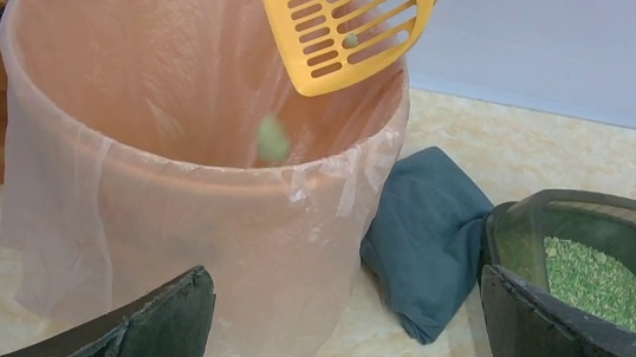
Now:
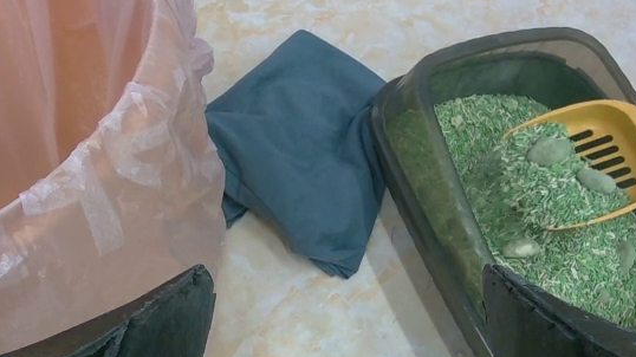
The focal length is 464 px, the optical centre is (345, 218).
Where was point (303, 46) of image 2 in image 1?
[434, 159]
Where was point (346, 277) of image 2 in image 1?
[424, 343]
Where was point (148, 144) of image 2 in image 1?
[383, 163]
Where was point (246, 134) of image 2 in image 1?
[381, 203]
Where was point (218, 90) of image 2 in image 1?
hidden
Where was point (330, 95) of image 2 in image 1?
[447, 199]
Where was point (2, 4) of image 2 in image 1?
[281, 65]
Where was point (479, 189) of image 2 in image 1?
hidden
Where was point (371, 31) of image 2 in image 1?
[488, 166]
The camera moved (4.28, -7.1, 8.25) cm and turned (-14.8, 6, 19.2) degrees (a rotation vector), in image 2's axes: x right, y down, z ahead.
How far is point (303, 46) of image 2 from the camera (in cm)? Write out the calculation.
Same point in image 1: (434, 159)
Lens distortion: small
Corrected for the turn = (434, 159) rotated by (14.8, -6, -19.2) degrees = (343, 14)
Disparity in x = 343 - 303 = 40 px
Pixels from centre = 343 - 345 = -2 px
Depth = (focal length × move right - pixels from centre × move ahead) / disparity = (464 × 4.28 - (-2) × 8.25) / 40 = (1985.92 - (-16.5)) / 40 = 2002.42 / 40 = 50.1 cm
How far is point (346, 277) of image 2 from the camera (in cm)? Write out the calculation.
Same point in image 1: (424, 343)
Lens distortion: small
Corrected for the turn = (424, 343) rotated by (14.8, -6, -19.2) degrees = (389, 198)
Disparity in y = 198 - 277 = -79 px
Pixels from centre = 198 - 218 = -20 px
Depth = (focal length × move down - pixels from centre × move ahead) / disparity = (464 × (-7.1) - (-20) × 8.25) / (-79) = (-3294.4 - (-165)) / (-79) = -3129.4 / (-79) = 39.6 cm
